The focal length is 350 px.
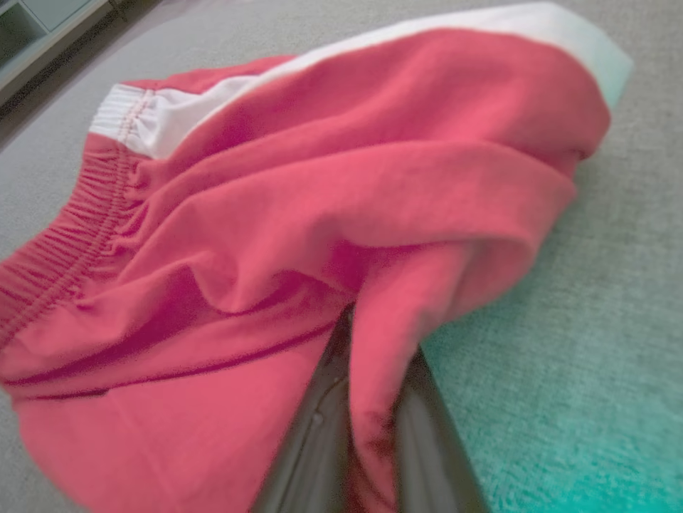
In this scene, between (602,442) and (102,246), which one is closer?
(602,442)

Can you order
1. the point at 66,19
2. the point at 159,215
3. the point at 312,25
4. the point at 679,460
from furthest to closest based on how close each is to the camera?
the point at 66,19 → the point at 312,25 → the point at 159,215 → the point at 679,460

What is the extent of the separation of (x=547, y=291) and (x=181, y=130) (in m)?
0.114

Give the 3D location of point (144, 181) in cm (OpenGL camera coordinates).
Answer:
(-6.0, 2.3, -11.3)

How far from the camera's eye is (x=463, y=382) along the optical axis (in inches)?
3.08

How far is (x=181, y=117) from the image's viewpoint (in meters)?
0.113

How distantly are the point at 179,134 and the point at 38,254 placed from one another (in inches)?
2.25

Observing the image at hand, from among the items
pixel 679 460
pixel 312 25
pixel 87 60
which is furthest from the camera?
pixel 87 60

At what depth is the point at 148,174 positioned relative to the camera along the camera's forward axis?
112 mm

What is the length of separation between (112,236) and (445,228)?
0.103 m

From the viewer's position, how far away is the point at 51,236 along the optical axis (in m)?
0.115

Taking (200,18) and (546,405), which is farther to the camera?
(200,18)

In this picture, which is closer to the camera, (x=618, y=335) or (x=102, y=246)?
(x=618, y=335)

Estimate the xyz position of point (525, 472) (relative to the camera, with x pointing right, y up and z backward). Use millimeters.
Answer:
(37, -44, -64)

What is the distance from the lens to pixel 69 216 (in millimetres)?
116

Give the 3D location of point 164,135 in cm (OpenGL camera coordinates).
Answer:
(-5.4, 3.7, -11.3)

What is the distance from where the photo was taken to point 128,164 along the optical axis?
0.377 ft

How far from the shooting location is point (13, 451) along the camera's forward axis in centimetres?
13.2

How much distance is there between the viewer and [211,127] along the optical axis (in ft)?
0.343

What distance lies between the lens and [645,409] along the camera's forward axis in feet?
0.204

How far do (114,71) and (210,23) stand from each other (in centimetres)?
10.1

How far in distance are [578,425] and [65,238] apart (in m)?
0.149
